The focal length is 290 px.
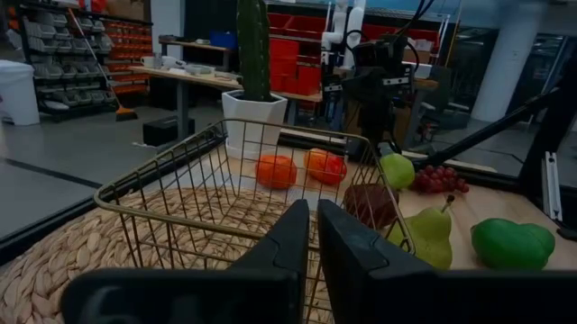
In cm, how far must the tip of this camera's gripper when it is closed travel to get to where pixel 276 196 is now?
38.5

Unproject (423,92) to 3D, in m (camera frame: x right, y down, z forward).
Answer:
(1.070, -0.585, 2.341)

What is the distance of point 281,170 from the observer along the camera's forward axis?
0.52 meters

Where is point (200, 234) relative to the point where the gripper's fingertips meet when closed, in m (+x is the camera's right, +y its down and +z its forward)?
(-0.125, 0.071, 0.264)

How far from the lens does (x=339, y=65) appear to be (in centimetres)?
255.4

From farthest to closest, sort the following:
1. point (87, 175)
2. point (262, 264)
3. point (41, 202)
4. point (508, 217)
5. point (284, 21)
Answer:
point (284, 21)
point (87, 175)
point (41, 202)
point (508, 217)
point (262, 264)

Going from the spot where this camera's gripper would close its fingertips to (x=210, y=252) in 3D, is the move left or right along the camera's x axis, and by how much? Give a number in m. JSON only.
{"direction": "left", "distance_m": 0.105}

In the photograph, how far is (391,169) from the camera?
0.59m

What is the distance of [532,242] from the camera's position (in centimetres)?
36.4

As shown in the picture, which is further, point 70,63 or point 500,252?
point 70,63

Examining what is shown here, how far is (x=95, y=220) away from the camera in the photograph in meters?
0.37

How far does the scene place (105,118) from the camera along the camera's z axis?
3604mm

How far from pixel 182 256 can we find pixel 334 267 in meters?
0.29

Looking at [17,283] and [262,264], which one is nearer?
[262,264]

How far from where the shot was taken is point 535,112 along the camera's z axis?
64.1cm

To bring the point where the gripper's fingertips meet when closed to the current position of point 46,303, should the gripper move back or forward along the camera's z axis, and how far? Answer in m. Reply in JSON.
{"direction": "forward", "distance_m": 0.147}

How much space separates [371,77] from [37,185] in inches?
95.65

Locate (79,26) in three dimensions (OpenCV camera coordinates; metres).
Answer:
(-2.431, -1.598, 3.332)

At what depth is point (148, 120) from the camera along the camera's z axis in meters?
3.79

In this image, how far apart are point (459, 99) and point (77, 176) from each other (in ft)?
18.12

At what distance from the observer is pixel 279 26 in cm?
480.1

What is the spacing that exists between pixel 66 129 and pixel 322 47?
9.275ft

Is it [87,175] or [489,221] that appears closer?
[489,221]

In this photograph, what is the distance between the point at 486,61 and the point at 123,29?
223.13 inches

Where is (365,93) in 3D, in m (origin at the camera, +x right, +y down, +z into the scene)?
(0.138, -0.131, 0.534)

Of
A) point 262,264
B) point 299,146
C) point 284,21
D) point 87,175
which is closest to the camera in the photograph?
point 262,264

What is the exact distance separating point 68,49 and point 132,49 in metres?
1.00
